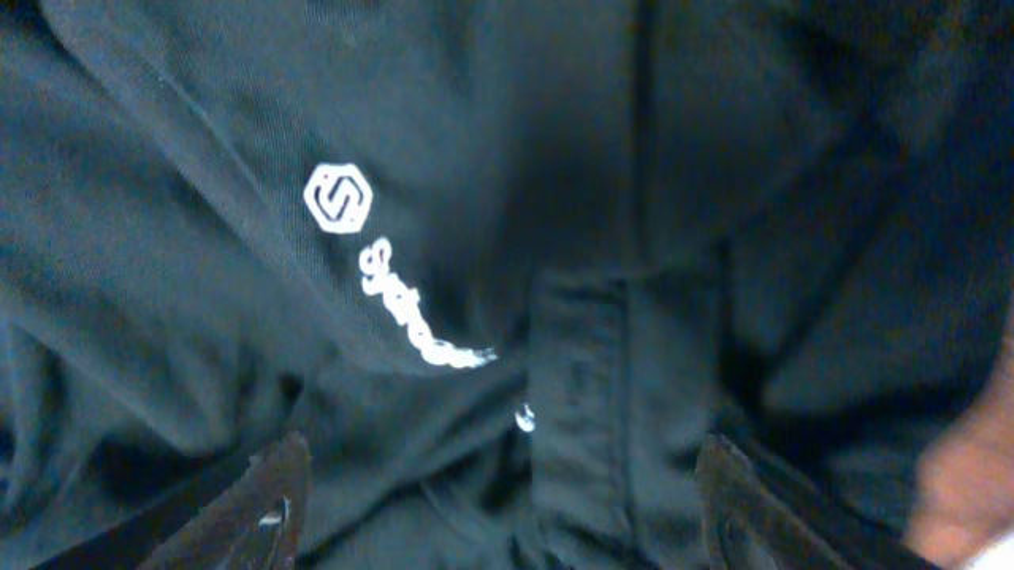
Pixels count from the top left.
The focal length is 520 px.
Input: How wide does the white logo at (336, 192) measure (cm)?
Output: 2.1 cm
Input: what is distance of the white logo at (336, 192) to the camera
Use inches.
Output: 6.4 in
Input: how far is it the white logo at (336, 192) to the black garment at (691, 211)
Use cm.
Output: 11.3 cm
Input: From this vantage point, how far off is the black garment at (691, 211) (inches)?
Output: 6.4 in
